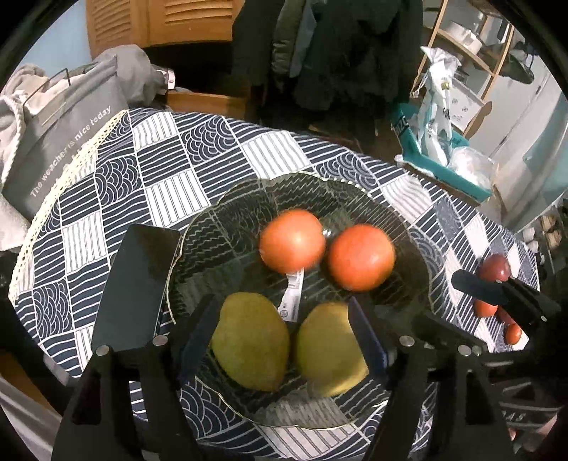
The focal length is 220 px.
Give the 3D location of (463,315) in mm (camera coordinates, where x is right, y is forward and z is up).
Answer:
(270, 227, -114)

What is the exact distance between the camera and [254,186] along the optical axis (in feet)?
0.88

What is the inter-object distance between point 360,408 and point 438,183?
54.2cm

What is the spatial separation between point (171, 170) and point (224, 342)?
0.24 m

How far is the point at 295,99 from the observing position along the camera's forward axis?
17.47 inches

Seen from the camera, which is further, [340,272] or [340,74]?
[340,74]

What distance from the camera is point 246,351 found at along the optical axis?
5.28 inches

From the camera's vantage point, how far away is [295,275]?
0.23m

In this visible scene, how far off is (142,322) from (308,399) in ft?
0.57

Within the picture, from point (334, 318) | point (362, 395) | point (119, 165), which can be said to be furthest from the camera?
point (119, 165)

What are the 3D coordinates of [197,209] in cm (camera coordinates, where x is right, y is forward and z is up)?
(-10.2, 24.8, 3.6)

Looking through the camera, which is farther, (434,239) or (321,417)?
(434,239)

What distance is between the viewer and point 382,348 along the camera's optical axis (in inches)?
2.78

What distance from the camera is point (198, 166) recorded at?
10.69 inches

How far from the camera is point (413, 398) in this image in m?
0.04

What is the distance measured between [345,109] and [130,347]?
0.72m

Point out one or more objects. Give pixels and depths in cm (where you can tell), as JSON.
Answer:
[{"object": "teal tray", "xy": [442, 170], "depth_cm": 41.3}, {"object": "black phone", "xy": [138, 284], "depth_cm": 18.6}, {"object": "glass plate", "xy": [220, 227]}, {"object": "grey bag", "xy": [64, 142]}]

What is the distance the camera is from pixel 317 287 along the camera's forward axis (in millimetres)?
224
